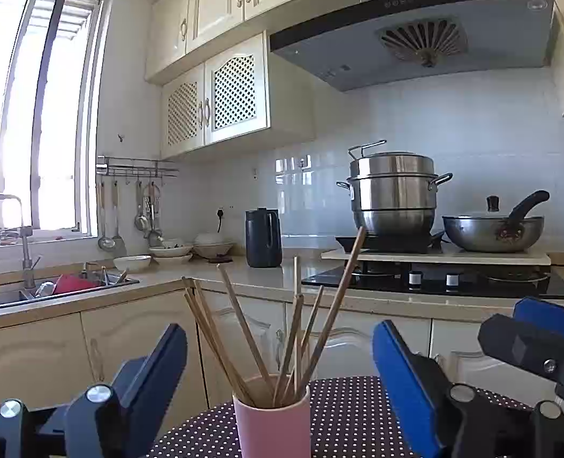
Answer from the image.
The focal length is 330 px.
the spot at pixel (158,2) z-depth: 1.490 m.
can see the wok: True.
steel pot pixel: (392,196)
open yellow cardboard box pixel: Not in frame.
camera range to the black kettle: 1.260 m.
